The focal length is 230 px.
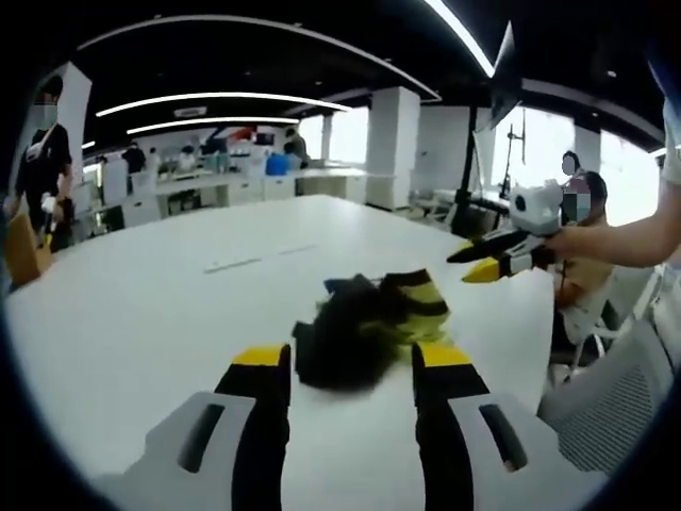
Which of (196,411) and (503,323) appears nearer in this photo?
(196,411)

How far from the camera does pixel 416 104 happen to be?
375.5 centimetres

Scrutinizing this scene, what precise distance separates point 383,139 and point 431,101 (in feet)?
5.353

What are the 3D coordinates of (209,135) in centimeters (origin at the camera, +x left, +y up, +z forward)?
(370.3, 304.6, 452.5)

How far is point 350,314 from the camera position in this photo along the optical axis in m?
0.217

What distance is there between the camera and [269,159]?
92.37 inches

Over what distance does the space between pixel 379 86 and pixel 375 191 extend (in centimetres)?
230.2

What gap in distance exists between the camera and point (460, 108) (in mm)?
3580

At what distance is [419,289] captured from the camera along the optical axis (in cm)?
25.5

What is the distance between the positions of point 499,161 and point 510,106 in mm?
3830

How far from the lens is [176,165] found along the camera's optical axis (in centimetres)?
375.4

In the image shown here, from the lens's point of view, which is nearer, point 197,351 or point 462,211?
point 197,351

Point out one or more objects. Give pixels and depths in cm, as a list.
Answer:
- garment (368,326): 25.1 cm
- white bench (160,309): 27.5 cm

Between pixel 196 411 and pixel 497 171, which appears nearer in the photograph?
pixel 196 411

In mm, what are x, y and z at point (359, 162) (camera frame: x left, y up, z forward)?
(-218, 2080, 4995)

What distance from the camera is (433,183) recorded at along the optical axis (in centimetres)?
440.7

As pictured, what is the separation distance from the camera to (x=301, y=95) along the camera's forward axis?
4333mm

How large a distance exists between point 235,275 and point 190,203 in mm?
4444
